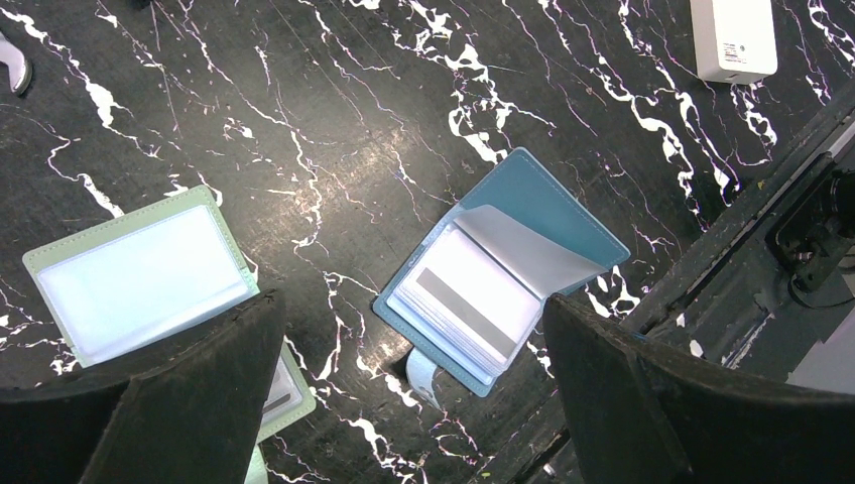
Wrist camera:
1. Do you know how far the fingertips are from the blue card holder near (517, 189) in cm? Roughly is fine. Just the number.
16
